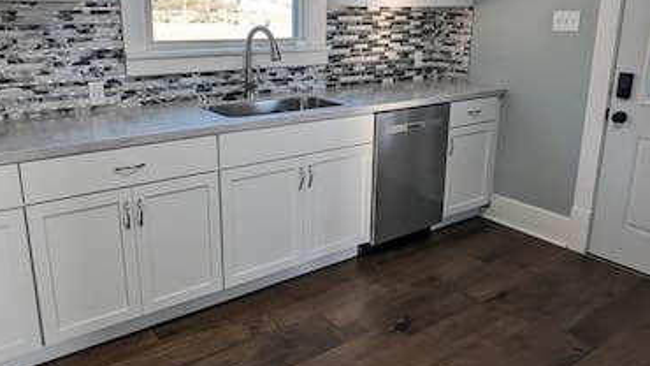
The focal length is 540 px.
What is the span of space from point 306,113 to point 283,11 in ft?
2.59

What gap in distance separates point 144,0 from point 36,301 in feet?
4.58

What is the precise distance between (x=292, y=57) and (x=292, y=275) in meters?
1.21

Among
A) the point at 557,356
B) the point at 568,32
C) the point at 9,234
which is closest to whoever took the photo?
the point at 9,234

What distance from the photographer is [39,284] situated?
2.03m

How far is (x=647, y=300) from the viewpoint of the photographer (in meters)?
2.71

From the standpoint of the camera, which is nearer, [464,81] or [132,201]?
[132,201]

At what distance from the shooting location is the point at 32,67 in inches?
91.3

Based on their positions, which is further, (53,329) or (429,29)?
(429,29)

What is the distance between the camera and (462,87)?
3420 mm

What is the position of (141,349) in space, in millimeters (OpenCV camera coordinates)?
(-761, 682, 2303)

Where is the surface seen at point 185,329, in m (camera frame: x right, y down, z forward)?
(-0.61, 0.64, 2.44)

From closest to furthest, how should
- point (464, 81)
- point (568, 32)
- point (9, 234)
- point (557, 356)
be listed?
point (9, 234)
point (557, 356)
point (568, 32)
point (464, 81)

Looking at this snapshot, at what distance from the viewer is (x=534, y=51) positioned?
3.19m

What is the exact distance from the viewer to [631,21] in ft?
8.89

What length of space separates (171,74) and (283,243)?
1.01m

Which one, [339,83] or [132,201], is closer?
[132,201]

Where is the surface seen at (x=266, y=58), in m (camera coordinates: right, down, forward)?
(-0.32, -0.69, 2.94)

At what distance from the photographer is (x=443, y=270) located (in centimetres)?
298

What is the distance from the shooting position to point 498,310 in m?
2.61

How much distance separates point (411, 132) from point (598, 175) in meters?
1.08

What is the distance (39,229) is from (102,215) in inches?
8.6

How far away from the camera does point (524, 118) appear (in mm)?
3350
